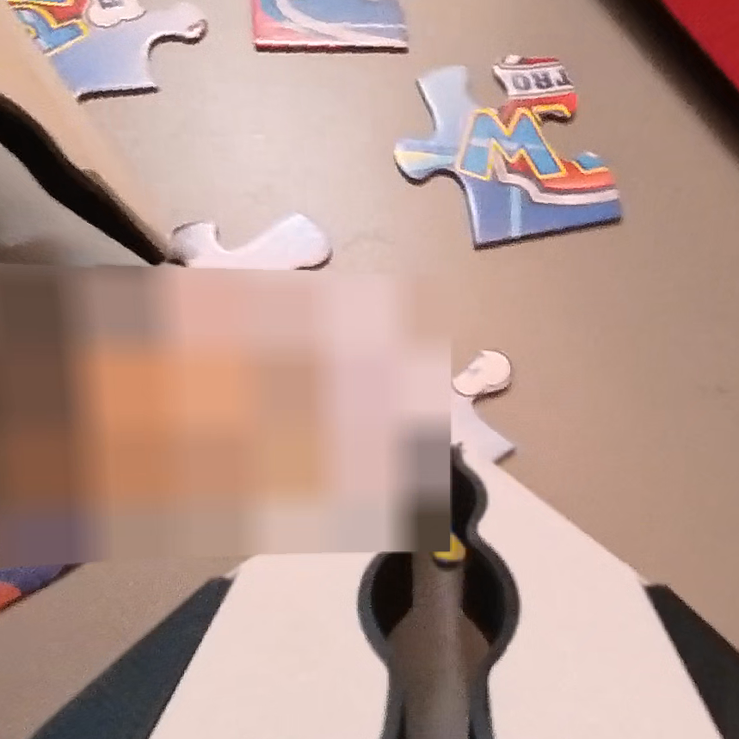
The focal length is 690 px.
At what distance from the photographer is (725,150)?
211 mm

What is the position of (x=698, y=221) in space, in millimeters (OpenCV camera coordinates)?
(95, -40, 200)

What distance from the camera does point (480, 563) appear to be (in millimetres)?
100

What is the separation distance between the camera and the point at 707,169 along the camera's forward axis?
208 mm

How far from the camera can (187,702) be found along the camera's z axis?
0.073m

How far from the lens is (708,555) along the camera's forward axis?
0.508 feet

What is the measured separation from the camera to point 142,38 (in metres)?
0.227

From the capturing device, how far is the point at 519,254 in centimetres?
19.5

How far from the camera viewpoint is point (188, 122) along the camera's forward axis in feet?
0.704

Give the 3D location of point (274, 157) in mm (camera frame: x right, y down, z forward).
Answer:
(-24, -54, 210)

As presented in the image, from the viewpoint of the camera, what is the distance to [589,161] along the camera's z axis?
0.208 meters

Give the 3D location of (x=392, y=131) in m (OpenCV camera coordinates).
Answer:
(0.009, -0.064, 0.214)
